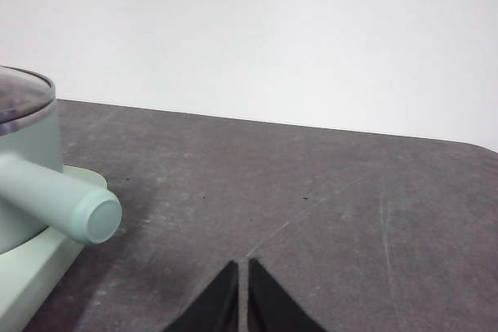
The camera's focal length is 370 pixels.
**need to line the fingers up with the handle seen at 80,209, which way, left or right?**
Hmm, left.

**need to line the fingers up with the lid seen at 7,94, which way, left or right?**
Hmm, left.

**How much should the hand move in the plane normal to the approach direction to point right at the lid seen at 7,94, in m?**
Go 0.183 m left and 0.032 m up.

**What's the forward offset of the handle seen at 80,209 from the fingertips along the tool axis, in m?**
0.070 m in the pointing direction.

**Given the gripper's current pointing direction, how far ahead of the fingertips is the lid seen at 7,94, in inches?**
7.6 in forward.

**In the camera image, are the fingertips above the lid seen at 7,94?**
No.

